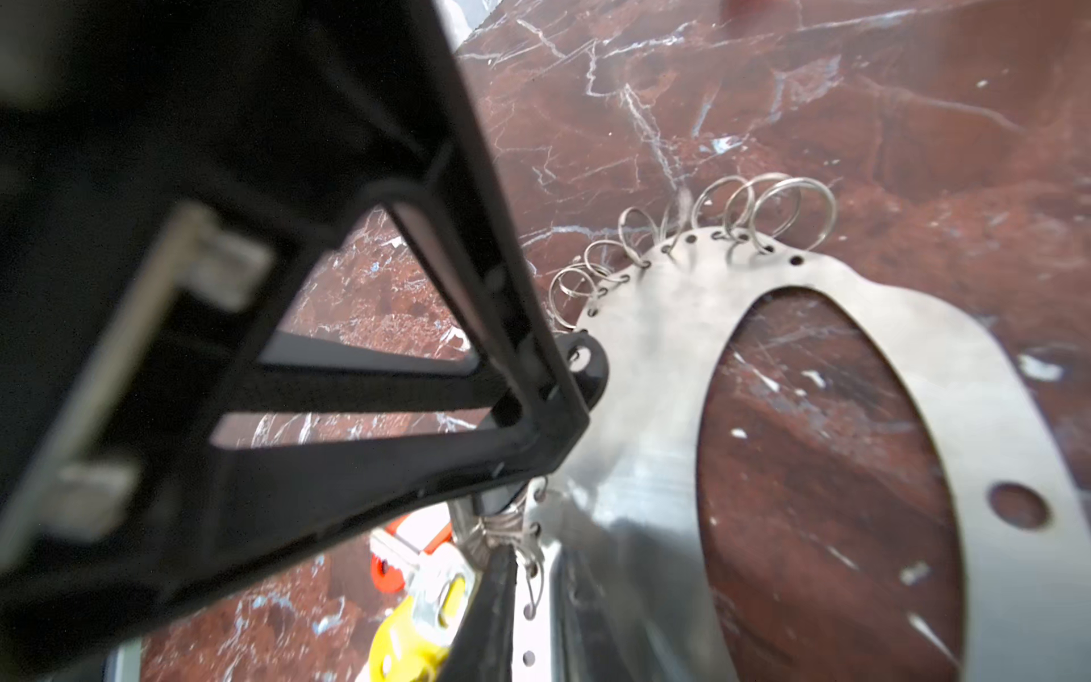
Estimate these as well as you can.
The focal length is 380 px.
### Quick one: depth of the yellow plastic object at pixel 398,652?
Estimated at 4 inches.

